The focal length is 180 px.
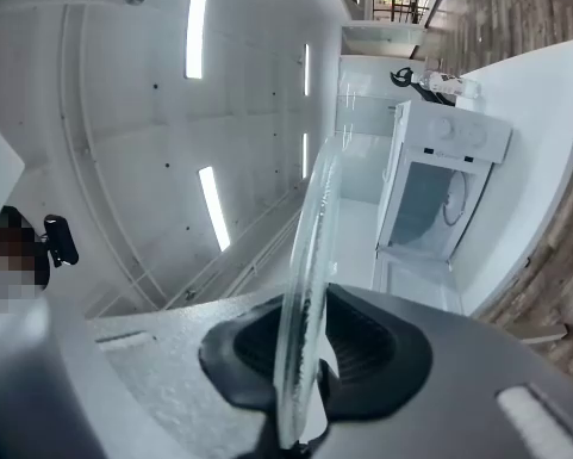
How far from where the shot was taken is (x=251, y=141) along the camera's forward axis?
11.475 ft

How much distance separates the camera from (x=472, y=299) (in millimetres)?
273

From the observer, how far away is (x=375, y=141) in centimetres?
399.5

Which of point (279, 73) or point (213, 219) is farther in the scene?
point (279, 73)

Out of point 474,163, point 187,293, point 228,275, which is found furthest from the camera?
point 228,275

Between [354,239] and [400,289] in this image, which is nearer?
[400,289]

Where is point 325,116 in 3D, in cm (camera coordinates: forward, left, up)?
(422.8, -101.2, 309.1)

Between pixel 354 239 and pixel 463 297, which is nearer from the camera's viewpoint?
pixel 463 297

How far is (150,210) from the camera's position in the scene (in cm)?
217.0

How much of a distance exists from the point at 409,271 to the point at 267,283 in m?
3.30

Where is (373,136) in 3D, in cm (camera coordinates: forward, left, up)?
(394.8, -225.6, 241.5)

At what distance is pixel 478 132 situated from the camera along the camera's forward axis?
0.586ft

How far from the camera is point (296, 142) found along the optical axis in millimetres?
4897

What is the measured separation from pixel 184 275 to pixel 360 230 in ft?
12.77

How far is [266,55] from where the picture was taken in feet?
9.06

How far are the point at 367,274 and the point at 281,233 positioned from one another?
1935 mm

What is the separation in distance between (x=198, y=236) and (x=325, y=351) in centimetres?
265.2

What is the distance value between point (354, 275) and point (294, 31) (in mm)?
6057

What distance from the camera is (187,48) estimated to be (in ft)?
3.41

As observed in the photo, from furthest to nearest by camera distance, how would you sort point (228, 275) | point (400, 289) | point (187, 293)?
point (228, 275)
point (187, 293)
point (400, 289)

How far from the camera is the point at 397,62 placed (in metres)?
2.57

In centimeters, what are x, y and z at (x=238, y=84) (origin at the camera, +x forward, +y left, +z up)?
(261.8, 97.0, 255.9)

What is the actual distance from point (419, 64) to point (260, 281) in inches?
236.55
